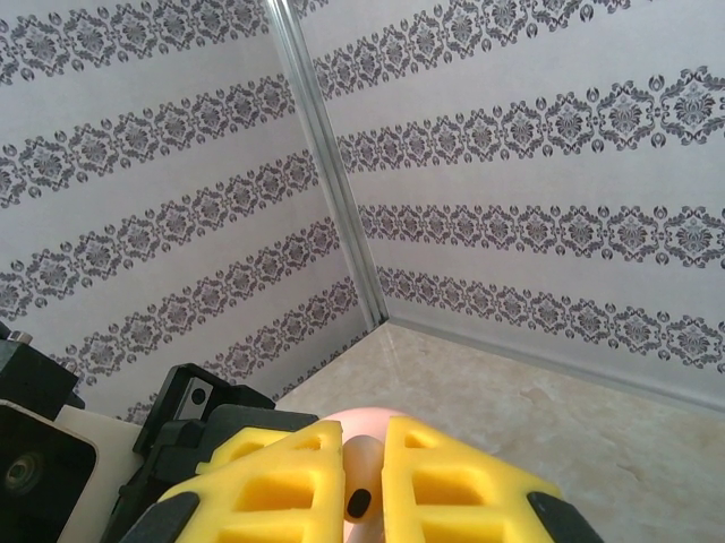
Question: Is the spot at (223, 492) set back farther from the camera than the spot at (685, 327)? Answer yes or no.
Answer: No.

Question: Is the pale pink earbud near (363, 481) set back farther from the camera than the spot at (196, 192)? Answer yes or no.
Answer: No.

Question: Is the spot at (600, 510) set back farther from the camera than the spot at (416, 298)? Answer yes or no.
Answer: No.

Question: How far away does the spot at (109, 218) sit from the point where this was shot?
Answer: 637 millimetres from the camera.

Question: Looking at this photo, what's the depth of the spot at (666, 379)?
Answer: About 560 millimetres from the camera.

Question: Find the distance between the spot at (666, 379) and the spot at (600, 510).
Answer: Looks like 215 millimetres.

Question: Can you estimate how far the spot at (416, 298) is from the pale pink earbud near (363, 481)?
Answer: 799 millimetres

